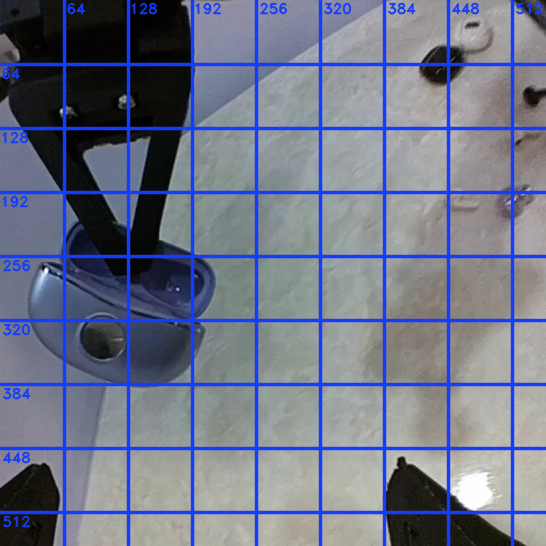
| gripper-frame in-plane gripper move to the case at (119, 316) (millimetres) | left by 33 and up by 21 |
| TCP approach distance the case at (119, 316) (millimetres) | 52 |
